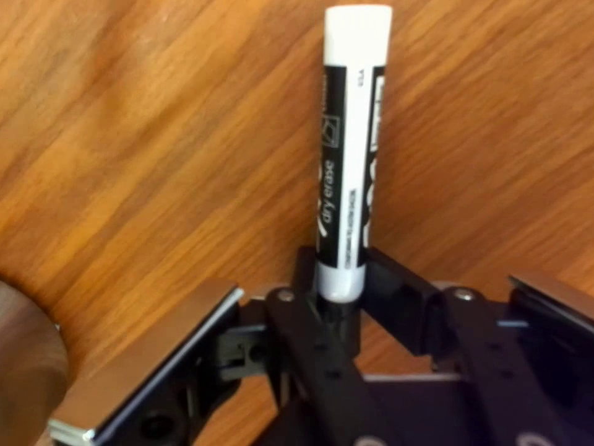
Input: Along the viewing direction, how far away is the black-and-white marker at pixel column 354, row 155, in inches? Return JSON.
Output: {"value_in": 5}
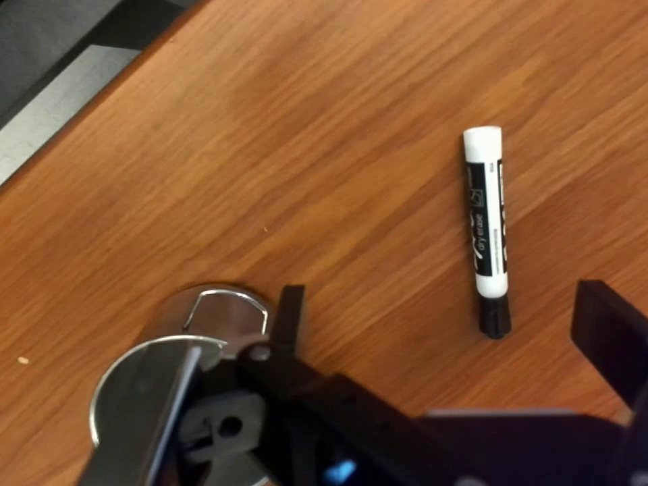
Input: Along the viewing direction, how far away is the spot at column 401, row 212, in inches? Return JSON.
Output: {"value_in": 11}
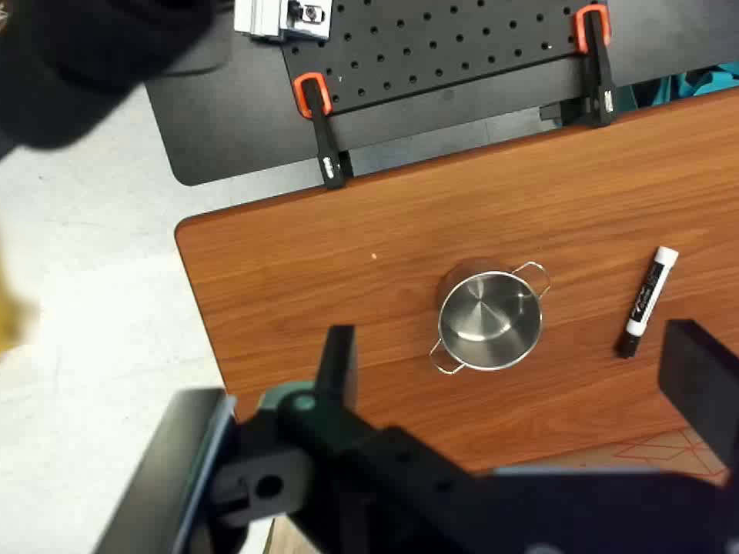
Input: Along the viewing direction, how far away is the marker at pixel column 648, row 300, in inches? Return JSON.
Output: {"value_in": 22}
